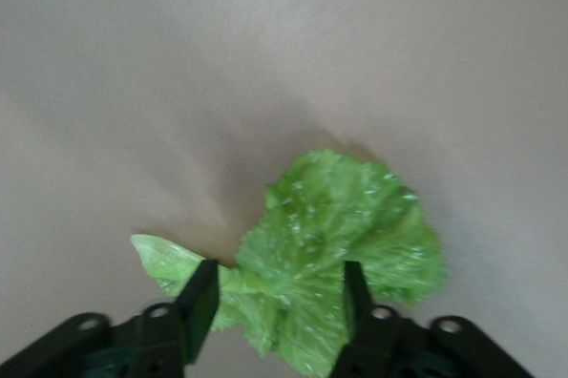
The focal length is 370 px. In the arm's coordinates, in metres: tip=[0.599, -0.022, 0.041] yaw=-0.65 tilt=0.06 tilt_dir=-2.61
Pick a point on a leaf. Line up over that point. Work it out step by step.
Leaf: pixel (328, 236)
Going straight down, the gripper lands at: (285, 259)
Offset right in the picture ≈ 0.023 m
Offset up in the picture ≈ 0.013 m
Picture right, in the arm's axes = (cos(yaw), sin(yaw)) = (cos(-0.65), sin(-0.65)) = (0.796, -0.605)
Picture up, in the arm's axes = (-sin(yaw), cos(yaw)) = (0.605, 0.796)
Move = offset right · picture right + offset up · picture up = 0.023 · (0.796, -0.605) + 0.013 · (0.605, 0.796) = (0.026, -0.004) m
New position = tip + move = (0.599, -0.022) + (0.026, -0.004) = (0.625, -0.026) m
Distance to move = √(0.026² + (-0.004)²) = 0.026 m
Lined up already (within 0.02 m)? 0.026 ≥ 0.02, so no
